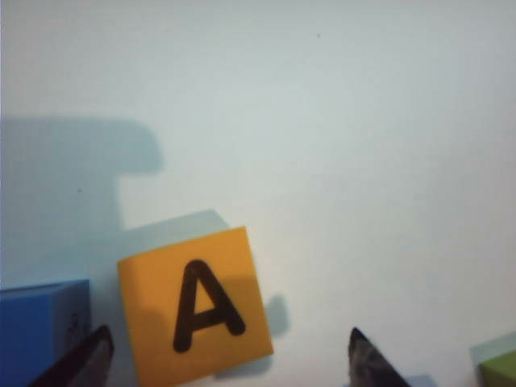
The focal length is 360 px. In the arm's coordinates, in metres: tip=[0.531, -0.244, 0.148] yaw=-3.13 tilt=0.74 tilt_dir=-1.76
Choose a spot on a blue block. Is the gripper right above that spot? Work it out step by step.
Blue block: pixel (43, 332)
Going straight down, the gripper lands at: (218, 319)
Gap right in the image ~ -0.060 m
Gap up in the image ~ -0.004 m
Image right, in the arm's axes = (cos(yaw), sin(yaw)) = (cos(-3.13), sin(-3.13)) = (-1.000, -0.012)
Image up, in the arm's axes = (-sin(yaw), cos(yaw)) = (0.012, -1.000)
Move = gap right * image right + gap up * image up = -0.060 * (-1.000, -0.012) + (-0.004) * (0.012, -1.000) = (0.060, 0.005) m
Goal = tip + move = (0.531, -0.244) + (0.060, 0.005) = (0.591, -0.239) m
Distance to move = sqrt(0.060**2 + 0.005**2) = 0.060 m
Lined up (within 0.02 m)? 0.060 >= 0.02, so no
